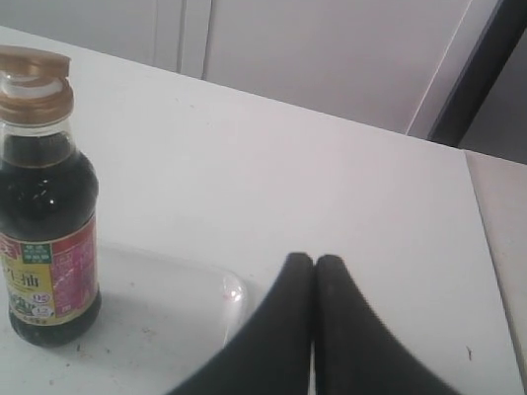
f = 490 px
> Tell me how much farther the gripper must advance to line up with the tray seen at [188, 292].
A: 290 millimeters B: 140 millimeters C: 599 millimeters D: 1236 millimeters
A
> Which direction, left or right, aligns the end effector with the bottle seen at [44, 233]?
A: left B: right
A
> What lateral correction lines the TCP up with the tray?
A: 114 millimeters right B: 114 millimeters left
B
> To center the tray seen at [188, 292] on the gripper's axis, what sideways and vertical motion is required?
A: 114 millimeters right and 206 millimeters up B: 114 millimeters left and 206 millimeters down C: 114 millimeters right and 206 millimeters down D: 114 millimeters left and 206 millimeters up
B
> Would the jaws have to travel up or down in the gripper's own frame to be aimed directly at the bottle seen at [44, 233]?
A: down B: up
A
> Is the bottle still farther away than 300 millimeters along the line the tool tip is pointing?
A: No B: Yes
A
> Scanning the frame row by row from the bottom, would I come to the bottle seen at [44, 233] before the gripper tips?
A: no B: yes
A
